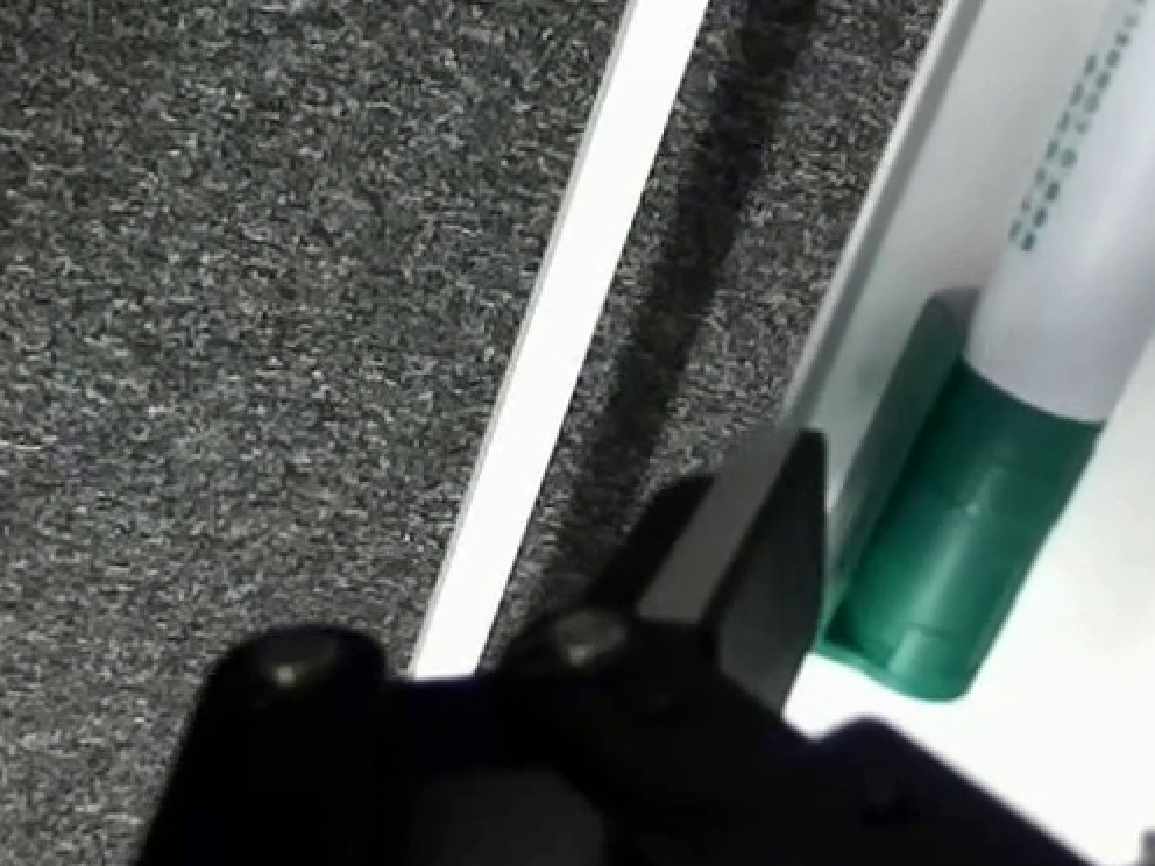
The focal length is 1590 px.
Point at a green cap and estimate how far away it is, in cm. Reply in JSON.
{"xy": [969, 520], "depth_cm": 15.7}
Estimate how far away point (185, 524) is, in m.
0.871
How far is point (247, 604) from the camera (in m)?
0.901
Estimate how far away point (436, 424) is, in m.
0.879
